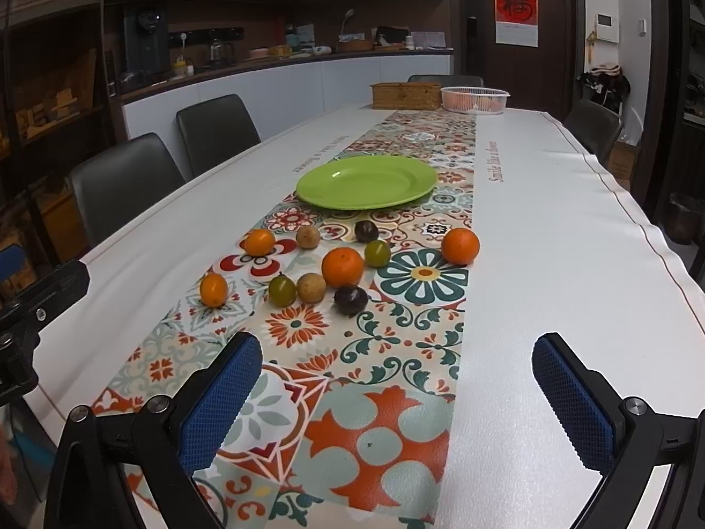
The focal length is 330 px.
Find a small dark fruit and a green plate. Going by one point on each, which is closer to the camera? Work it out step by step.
Small dark fruit: at (349, 298), depth ≈ 27.7 cm
Green plate: at (372, 182), depth ≈ 53.8 cm
Compare the depths: 27.7 < 53.8
Answer: small dark fruit
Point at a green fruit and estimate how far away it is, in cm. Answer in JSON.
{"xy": [376, 255], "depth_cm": 33.4}
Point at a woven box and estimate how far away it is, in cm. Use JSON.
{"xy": [387, 95], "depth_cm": 118.5}
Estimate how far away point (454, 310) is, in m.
0.29
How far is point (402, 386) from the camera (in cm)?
21.9
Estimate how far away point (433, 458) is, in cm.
16.9
